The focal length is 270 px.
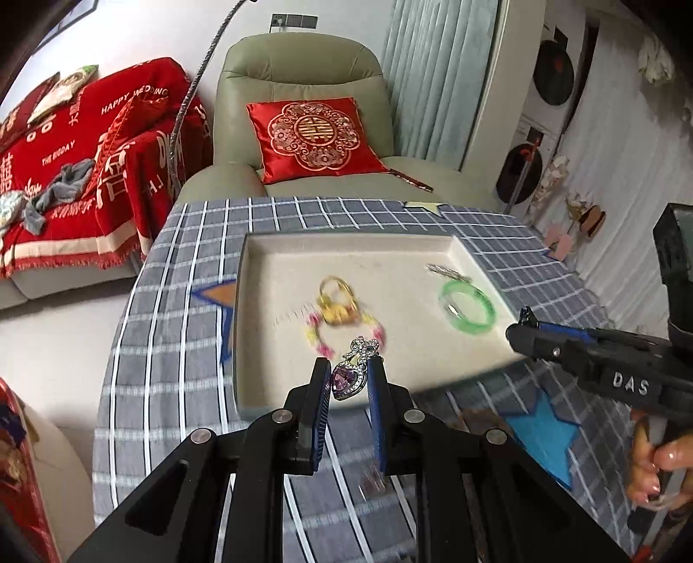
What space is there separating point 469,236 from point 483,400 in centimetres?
31.7

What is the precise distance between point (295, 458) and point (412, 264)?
0.315 m

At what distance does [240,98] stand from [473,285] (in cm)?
102.8

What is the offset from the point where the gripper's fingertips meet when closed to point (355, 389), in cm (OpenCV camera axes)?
(0.3, 1.0, -0.8)

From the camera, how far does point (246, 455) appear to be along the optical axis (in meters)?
0.056

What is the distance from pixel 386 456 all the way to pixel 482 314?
28.6 cm

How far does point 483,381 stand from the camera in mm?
239

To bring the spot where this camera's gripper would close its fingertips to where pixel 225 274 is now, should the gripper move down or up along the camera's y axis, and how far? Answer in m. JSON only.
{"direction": "up", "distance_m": 0.061}

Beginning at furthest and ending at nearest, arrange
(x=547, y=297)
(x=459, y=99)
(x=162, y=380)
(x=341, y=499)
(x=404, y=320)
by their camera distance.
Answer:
(x=459, y=99)
(x=547, y=297)
(x=404, y=320)
(x=162, y=380)
(x=341, y=499)

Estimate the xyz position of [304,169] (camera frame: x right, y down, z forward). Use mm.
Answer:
(-138, -385, 741)

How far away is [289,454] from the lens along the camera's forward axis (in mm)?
63

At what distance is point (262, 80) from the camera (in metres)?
0.762

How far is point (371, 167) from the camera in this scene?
0.828m

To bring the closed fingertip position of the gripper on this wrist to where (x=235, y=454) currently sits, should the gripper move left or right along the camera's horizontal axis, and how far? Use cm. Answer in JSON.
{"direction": "left", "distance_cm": 3.3}

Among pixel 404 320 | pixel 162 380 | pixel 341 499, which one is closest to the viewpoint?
pixel 341 499

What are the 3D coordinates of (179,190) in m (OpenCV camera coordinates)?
(-0.469, -0.293, 0.588)

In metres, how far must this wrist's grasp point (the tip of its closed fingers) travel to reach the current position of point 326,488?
0.110

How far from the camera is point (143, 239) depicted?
62.0 cm

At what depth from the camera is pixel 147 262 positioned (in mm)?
279

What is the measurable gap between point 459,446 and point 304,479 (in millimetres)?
148

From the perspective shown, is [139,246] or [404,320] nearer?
[404,320]

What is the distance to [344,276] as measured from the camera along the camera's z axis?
0.311 meters

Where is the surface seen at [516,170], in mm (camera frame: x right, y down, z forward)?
(1069, -809, 1336)

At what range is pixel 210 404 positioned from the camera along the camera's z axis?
188 mm

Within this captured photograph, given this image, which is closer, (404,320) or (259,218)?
(404,320)

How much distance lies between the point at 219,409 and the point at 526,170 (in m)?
1.661

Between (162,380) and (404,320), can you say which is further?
(404,320)
